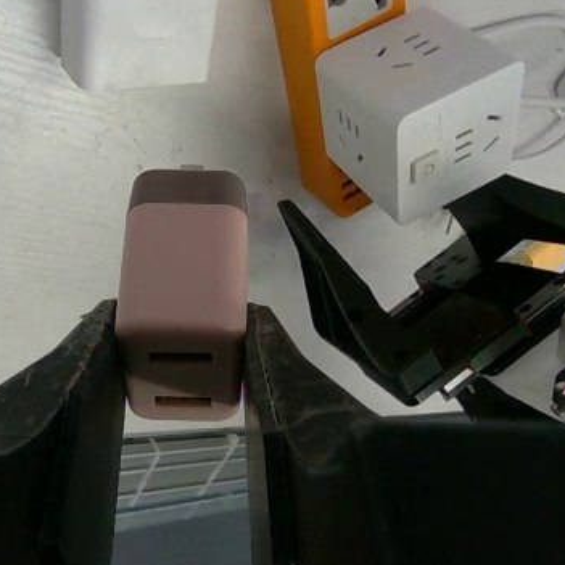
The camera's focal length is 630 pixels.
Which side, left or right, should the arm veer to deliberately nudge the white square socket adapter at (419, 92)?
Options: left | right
right

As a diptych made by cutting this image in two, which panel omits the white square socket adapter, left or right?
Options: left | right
left

